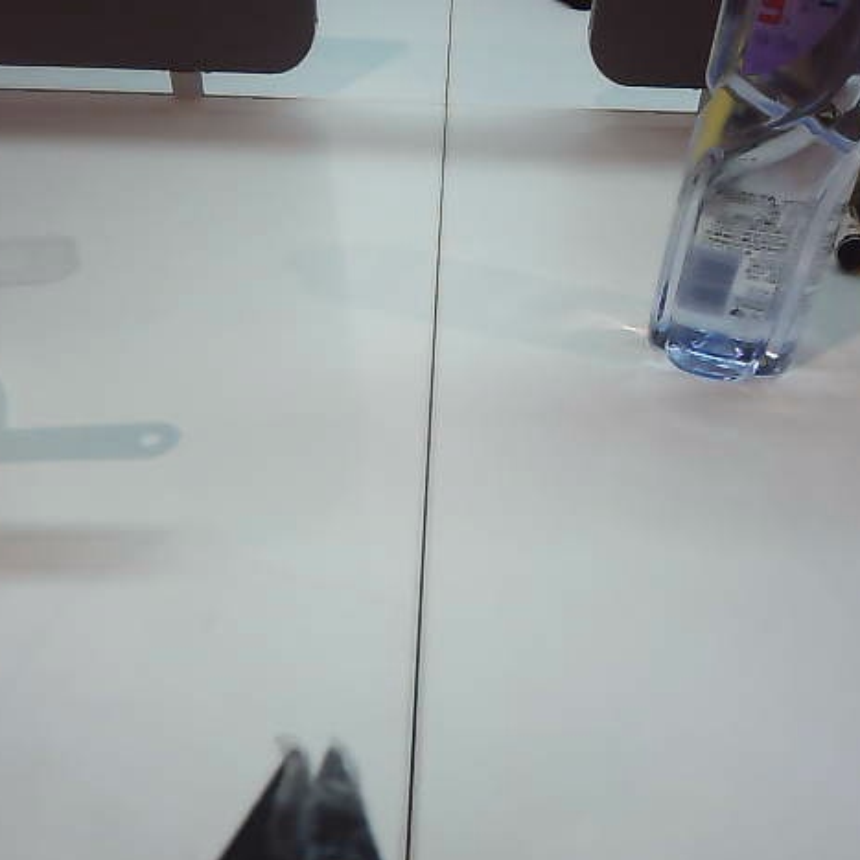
Input: Determine the axial distance between the fingertips and the bottle @ 763,183.
Output: roughly 26.4 cm
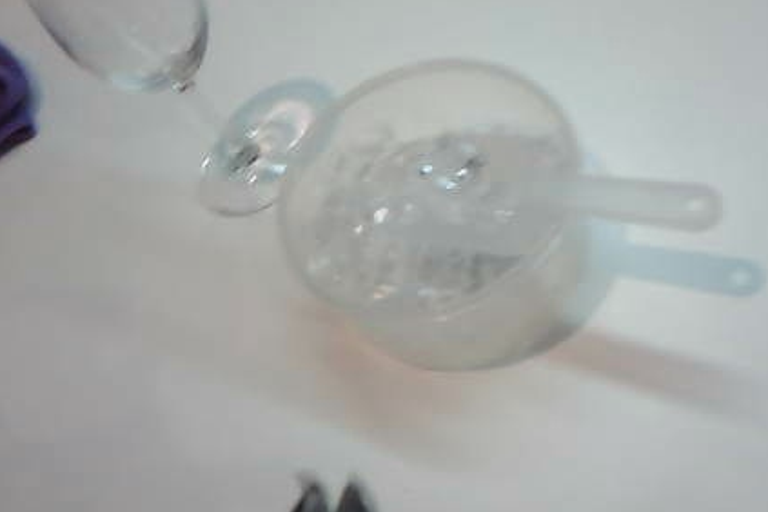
Input: Determine the axial distance between the fingertips and the shovel handle @ 650,202.
Output: roughly 28.7 cm
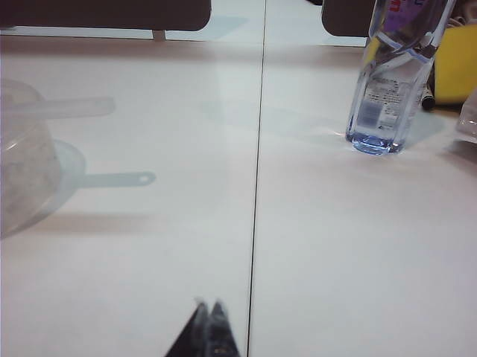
Input: Determine the axial distance between the fingertips and the tub @ 22,171.
Output: roughly 16.1 cm
